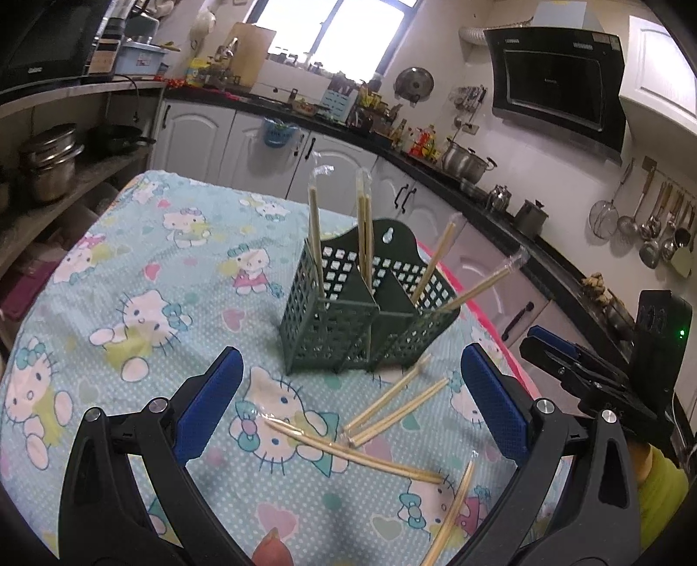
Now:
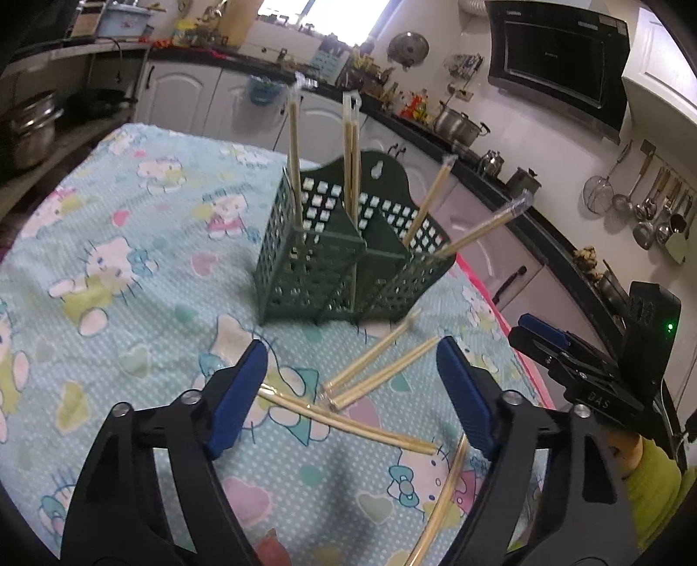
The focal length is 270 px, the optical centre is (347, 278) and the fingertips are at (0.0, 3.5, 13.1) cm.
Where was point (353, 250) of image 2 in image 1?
[368, 313]
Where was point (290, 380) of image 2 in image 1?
[314, 422]
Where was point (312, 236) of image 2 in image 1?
[334, 305]
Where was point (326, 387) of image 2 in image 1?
[345, 428]
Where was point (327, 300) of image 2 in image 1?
[346, 353]
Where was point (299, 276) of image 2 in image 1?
[322, 335]
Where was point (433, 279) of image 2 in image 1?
[440, 329]
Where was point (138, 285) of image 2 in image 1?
[176, 338]
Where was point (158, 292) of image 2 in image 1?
[195, 345]
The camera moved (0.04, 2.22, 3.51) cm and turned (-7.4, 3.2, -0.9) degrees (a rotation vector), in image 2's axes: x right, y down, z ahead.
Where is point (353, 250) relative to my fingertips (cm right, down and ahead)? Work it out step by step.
Same point in image 1: (368, 313)
Lens distortion: small
With the camera's turn undone = (368, 313) rotated by (7.4, -3.2, 0.9) degrees = (352, 278)
Parallax in y = 278 - 250 = 28 px
Pixels from centre = 278 - 278 = 0 px
Depth = (focal length × move down - pixels from centre × move ahead) / parallax = (270 × 2.22 - 0 × 3.51) / 28 = (599.4 - 0) / 28 = 599.4 / 28 = 21.4 cm
Right of the camera = (x - centre x) × depth / focal length = (353 - 347) × 21.4 / 270 = 0.5 cm
Down from the camera = (y - centre y) × depth / focal length = (250 - 278) × 21.4 / 270 = -2.2 cm
Offset = (right, down, depth) - fingertips = (0.5, -2.2, 21.4) - (0.0, 3.5, 13.1) = (0.5, -5.7, 8.3) cm
Between the fingers? no
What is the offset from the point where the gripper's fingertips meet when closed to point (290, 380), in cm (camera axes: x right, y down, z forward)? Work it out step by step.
Same point in image 1: (314, 422)
Lens distortion: too large to triangulate
Depth by eye ≈ 20.4 cm
Right of the camera ≈ -4.7 cm
Down from the camera ≈ 8.3 cm
Offset = (right, down, depth) - fingertips = (-4.7, 8.3, 20.4) - (0.0, 3.5, 13.1) = (-4.7, 4.8, 7.3) cm
Between the fingers? no
